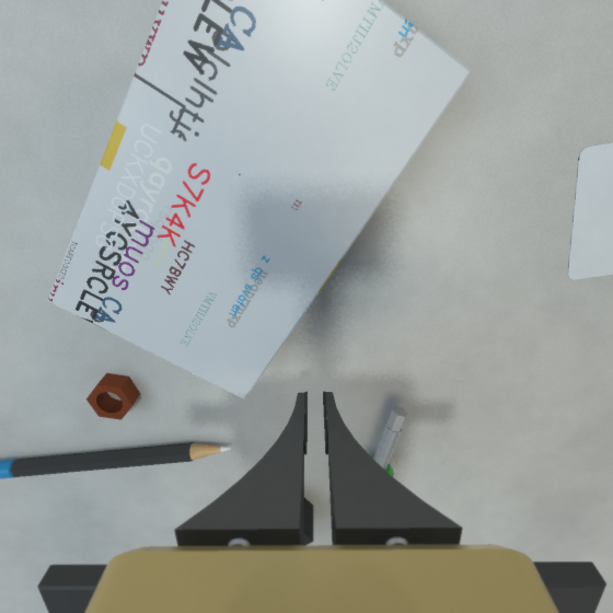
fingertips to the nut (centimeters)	10.9
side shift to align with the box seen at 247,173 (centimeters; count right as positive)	-2.3
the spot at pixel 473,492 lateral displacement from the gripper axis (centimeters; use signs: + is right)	+9.0
